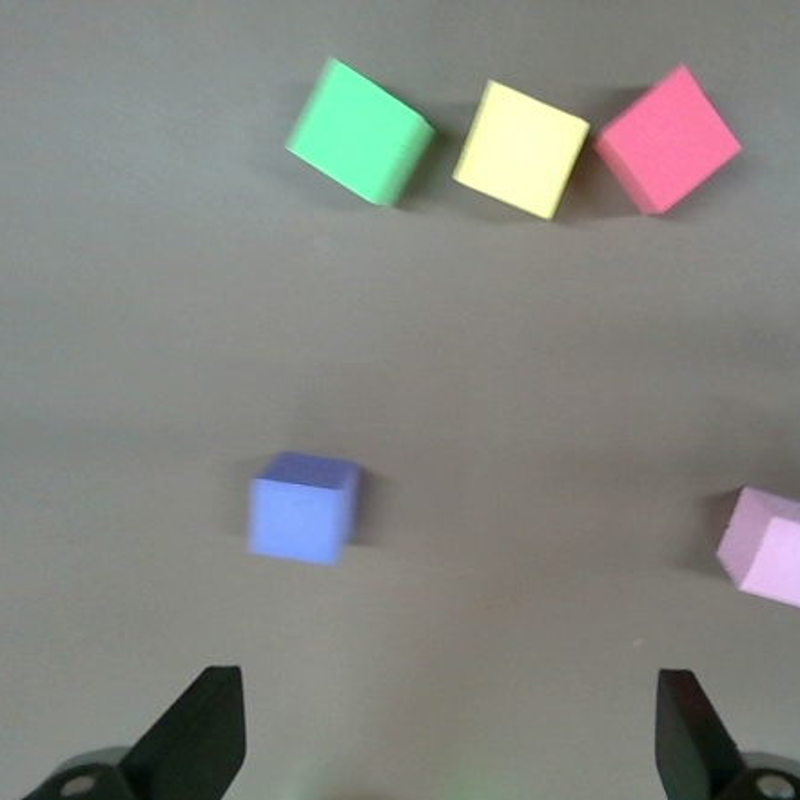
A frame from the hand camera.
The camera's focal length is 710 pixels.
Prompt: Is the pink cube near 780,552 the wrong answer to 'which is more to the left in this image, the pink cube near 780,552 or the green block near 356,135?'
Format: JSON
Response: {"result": "yes"}

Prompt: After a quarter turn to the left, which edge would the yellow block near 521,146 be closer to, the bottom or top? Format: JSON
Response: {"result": "top"}

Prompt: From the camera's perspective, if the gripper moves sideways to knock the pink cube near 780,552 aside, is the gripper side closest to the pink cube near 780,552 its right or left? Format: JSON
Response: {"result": "right"}

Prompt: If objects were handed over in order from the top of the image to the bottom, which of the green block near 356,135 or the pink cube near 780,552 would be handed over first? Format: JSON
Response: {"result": "the green block"}

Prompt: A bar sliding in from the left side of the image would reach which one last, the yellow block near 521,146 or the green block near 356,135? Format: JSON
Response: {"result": "the yellow block"}

